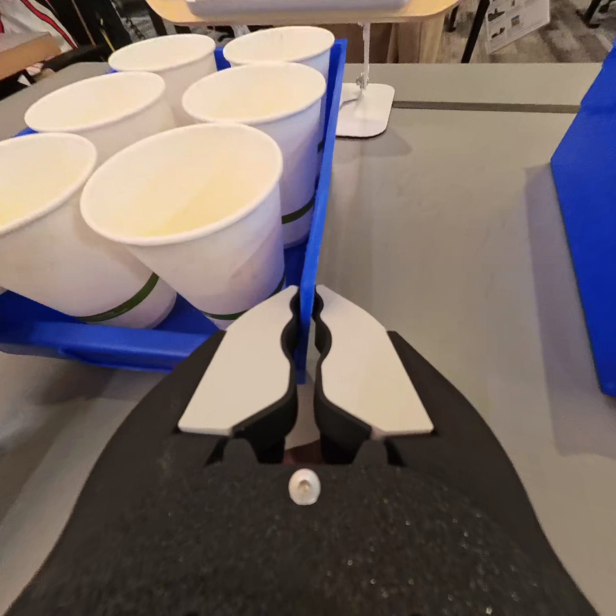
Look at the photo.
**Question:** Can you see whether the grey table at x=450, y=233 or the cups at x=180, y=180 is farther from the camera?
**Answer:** the grey table

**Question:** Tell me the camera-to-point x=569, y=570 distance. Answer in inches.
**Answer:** roughly 4.7 inches

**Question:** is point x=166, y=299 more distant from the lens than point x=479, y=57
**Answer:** no

